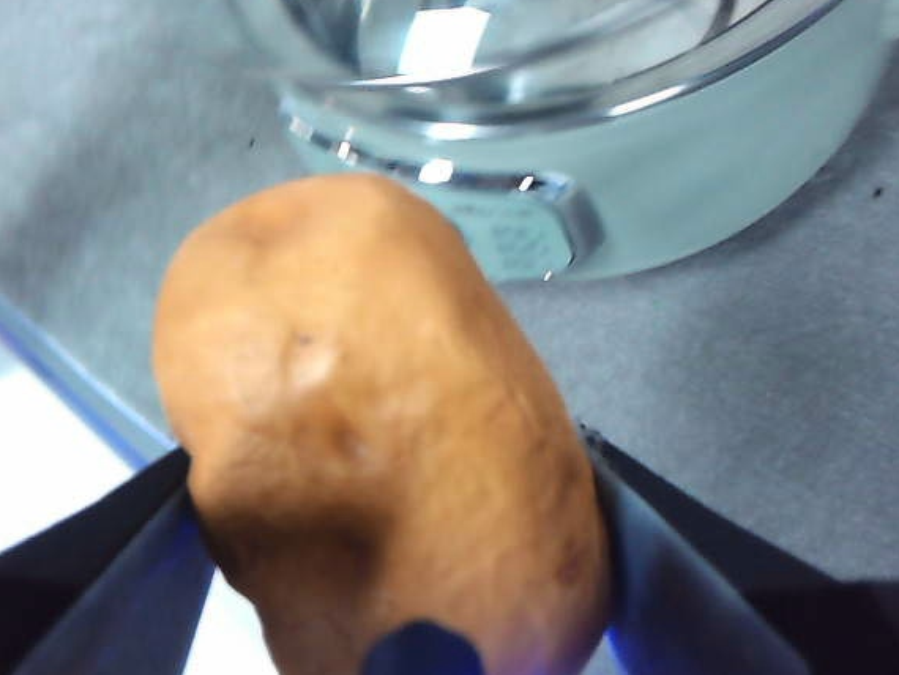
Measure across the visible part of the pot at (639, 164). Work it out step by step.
Real size ≈ 20.0 cm
Opposite edges: (281, 104), (865, 104)
Size in the image = 865 - 281 = 584 px
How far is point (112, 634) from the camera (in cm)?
8.3
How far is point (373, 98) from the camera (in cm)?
21.7
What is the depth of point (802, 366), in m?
0.279
